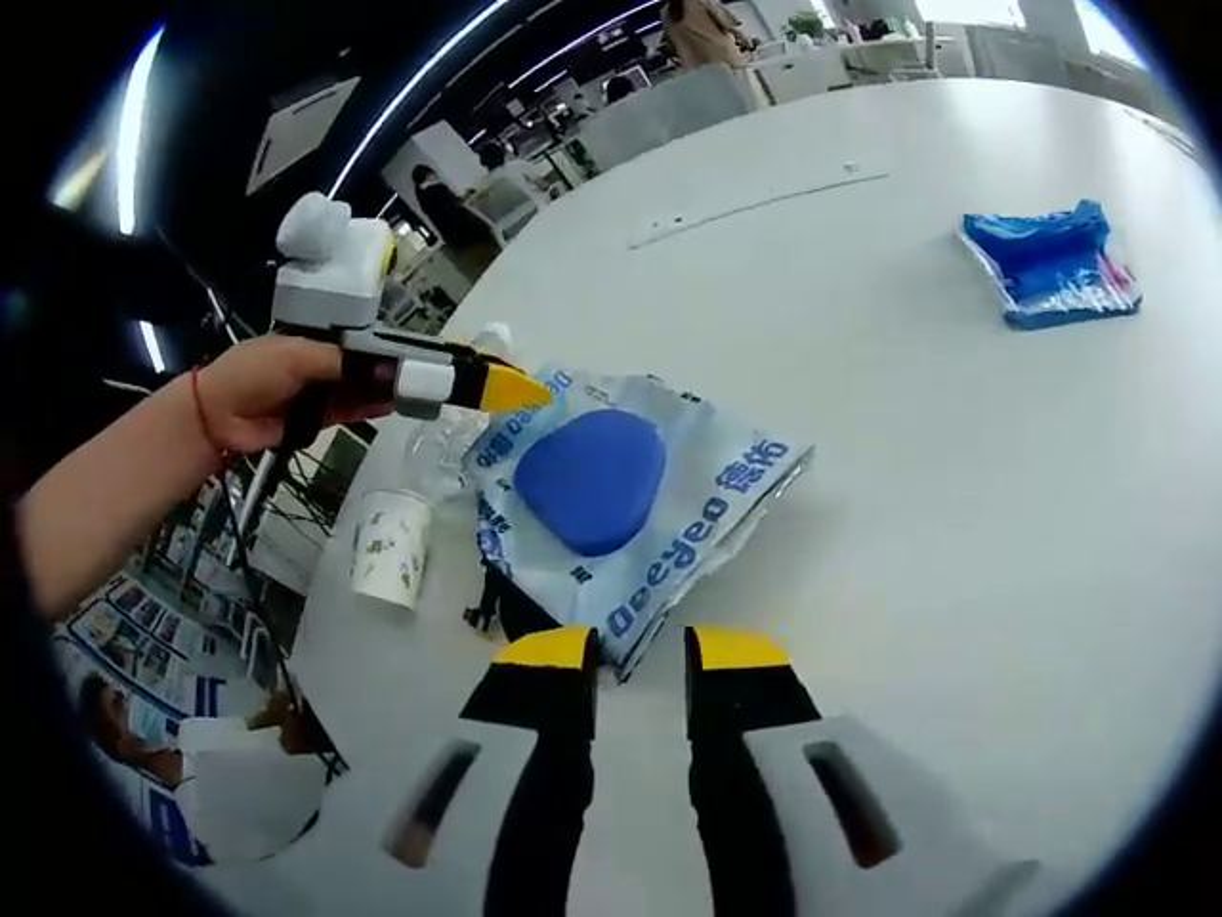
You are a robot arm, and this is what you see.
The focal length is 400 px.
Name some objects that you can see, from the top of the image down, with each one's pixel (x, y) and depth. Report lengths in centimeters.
- blue and white plastic package: [715, 476], 14.4 cm
- white paper cup: [392, 532], 24.5 cm
- small black object: [503, 600], 19.3 cm

